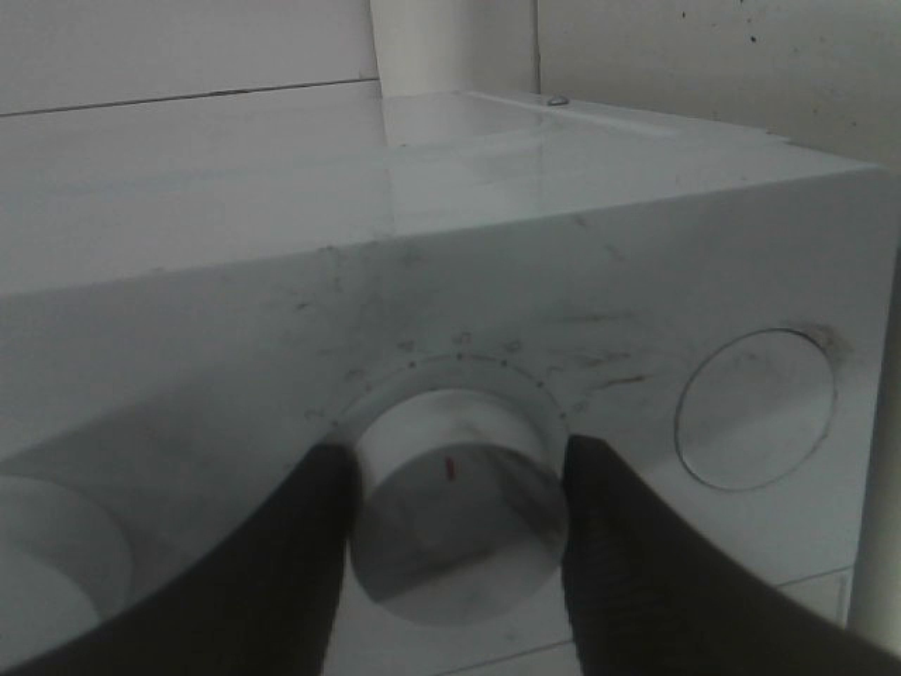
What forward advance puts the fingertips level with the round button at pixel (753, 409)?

~0.8 in

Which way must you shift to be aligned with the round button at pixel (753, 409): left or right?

Right

